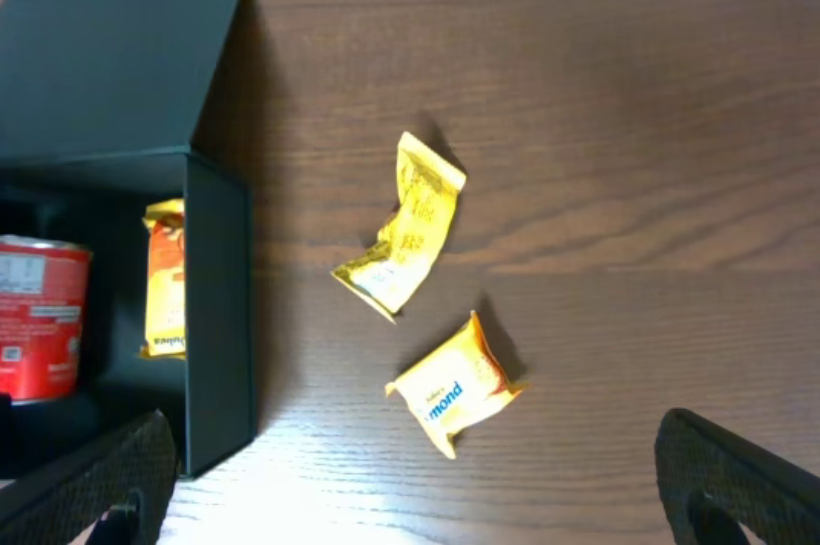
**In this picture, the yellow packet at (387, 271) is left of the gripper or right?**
Left.

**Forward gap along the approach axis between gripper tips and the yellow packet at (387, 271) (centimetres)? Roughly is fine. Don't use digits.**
Twenty centimetres.

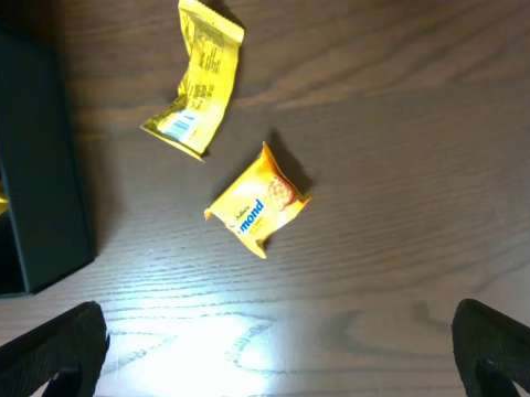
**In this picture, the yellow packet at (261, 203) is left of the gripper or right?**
Left.

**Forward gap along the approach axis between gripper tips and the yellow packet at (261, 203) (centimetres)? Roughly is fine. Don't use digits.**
Eighteen centimetres.

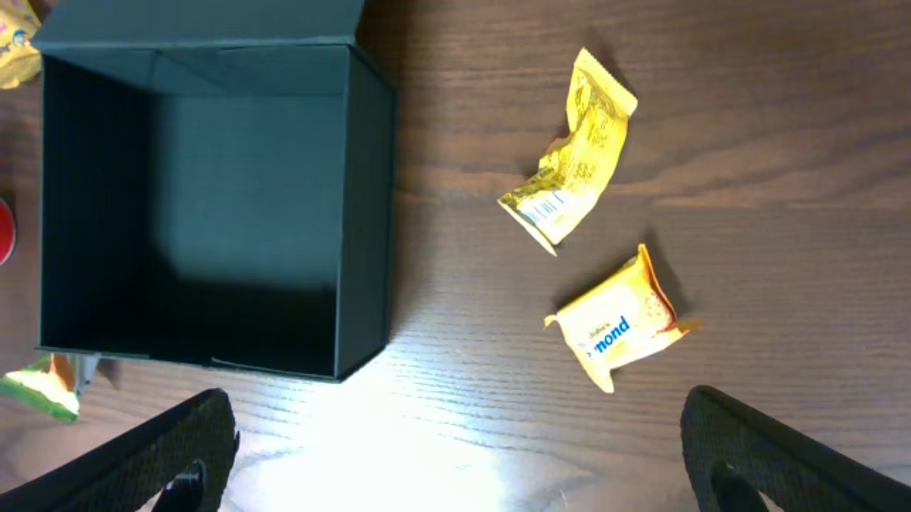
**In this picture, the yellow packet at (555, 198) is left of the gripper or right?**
Right.

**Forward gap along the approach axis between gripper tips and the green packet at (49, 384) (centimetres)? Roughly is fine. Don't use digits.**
Eighteen centimetres.

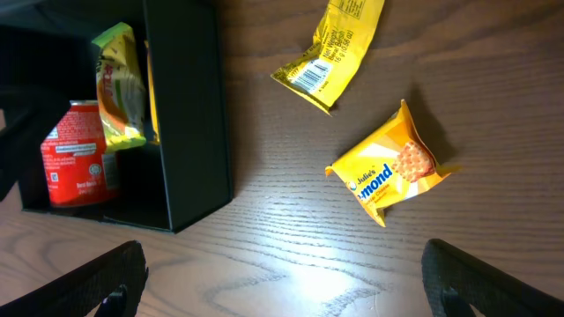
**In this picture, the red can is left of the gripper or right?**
Left.

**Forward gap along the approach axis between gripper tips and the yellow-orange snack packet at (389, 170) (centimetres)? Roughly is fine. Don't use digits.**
Ten centimetres.

